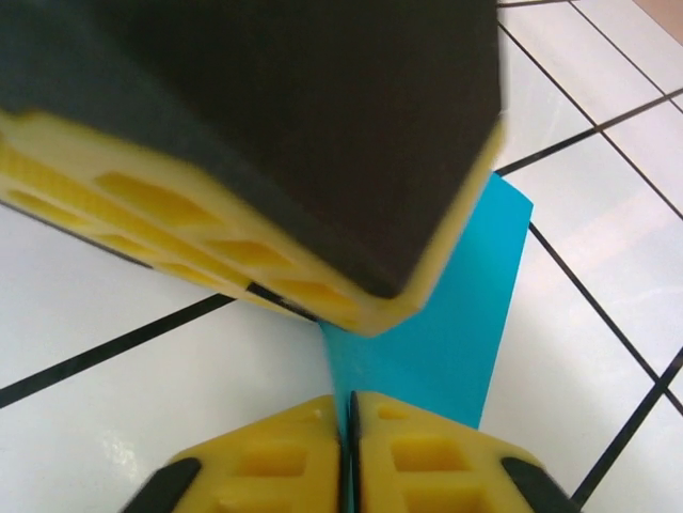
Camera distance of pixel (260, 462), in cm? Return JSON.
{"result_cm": 7.2}
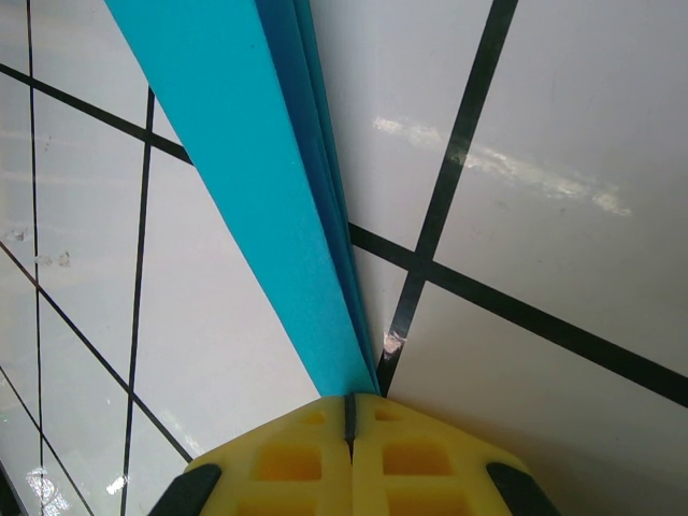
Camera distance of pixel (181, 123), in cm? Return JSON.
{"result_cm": 8.2}
